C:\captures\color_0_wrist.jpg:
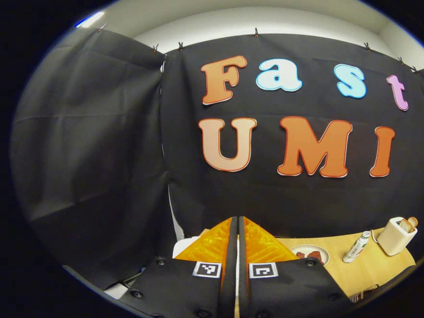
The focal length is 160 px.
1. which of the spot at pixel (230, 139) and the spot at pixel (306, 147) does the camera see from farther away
spot at pixel (230, 139)
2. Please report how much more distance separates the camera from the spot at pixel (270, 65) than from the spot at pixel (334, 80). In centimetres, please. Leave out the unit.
15.1
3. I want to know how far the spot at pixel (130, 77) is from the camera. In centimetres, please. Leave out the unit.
69.4
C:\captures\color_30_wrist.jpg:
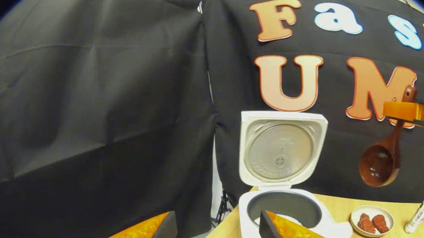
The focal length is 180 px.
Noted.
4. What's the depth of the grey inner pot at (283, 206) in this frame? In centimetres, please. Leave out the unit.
47.0
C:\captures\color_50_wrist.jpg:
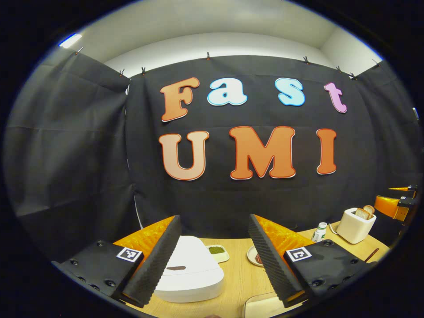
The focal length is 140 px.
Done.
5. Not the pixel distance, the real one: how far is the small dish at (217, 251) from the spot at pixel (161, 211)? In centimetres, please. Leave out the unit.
53.7
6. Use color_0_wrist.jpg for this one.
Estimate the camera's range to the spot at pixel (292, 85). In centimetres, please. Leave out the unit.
56.9
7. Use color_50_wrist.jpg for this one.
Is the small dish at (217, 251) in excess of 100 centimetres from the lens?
no
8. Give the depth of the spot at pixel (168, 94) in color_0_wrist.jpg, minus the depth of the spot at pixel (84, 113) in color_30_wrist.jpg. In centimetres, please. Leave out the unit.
44.5
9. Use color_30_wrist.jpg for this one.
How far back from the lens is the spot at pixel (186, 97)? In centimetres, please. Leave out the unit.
87.9
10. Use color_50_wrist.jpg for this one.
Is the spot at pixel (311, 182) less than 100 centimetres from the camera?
yes
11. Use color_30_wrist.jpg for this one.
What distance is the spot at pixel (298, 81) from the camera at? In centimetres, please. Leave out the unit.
73.6
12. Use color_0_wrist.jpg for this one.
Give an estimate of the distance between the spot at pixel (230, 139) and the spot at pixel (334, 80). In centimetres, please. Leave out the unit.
64.6
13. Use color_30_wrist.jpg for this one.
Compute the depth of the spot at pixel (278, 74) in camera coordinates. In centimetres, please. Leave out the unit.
79.8
